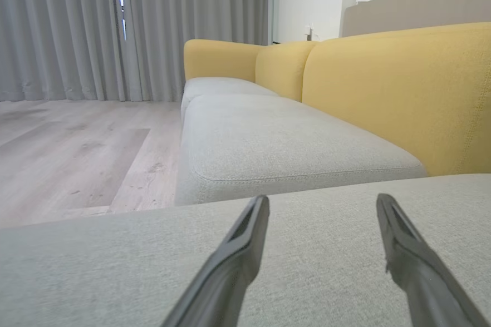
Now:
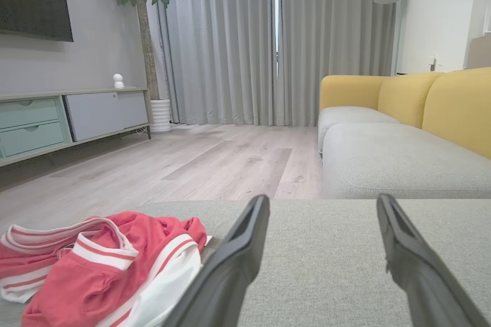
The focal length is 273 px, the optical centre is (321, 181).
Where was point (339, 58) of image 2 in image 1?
[207, 21]
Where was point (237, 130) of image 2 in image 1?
[70, 108]
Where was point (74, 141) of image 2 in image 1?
out of view
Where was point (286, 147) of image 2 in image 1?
[142, 127]
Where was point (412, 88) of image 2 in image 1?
[289, 57]
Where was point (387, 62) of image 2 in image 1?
[262, 30]
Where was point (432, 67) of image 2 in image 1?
[309, 37]
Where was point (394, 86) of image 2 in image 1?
[271, 55]
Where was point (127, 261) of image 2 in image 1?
out of view
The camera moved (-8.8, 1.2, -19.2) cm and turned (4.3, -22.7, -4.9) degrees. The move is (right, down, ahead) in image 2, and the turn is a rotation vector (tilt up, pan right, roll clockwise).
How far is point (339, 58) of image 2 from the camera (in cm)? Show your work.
Match in image 1: (207, 21)
Lens distortion: small
Corrected for the turn = (207, 21) rotated by (-4.3, 22.7, 4.9) degrees = (335, 53)
Disparity in y = 53 − 58 = -5 px, too small to triangulate
Depth by eye ≈ 345.7 cm
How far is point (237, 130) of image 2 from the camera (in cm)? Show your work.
Match in image 1: (70, 108)
Lens distortion: too large to triangulate
Depth by eye ≈ 319.7 cm
